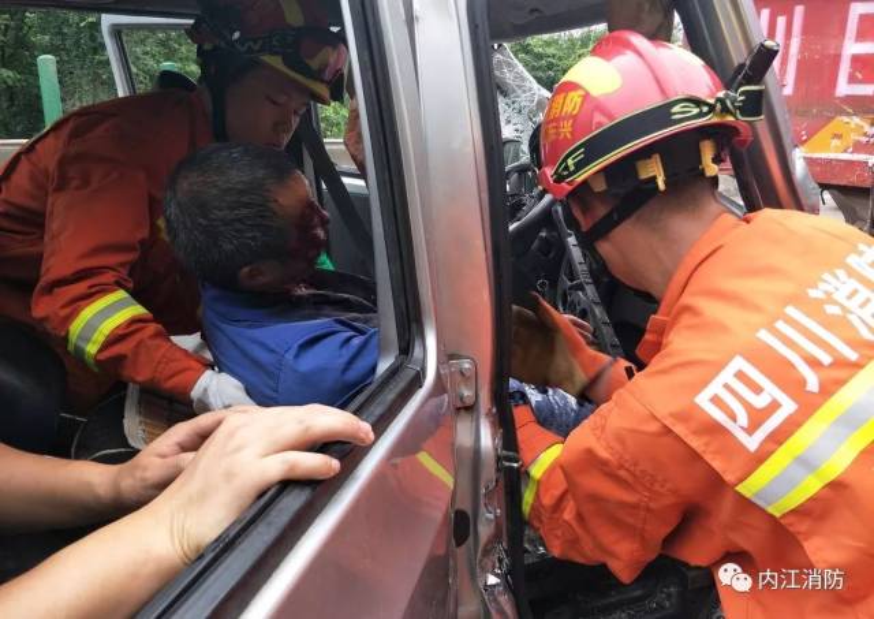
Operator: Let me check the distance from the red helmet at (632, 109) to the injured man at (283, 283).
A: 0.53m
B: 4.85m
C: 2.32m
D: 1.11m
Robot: A: 0.53m
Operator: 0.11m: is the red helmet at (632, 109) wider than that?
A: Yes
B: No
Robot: A: Yes
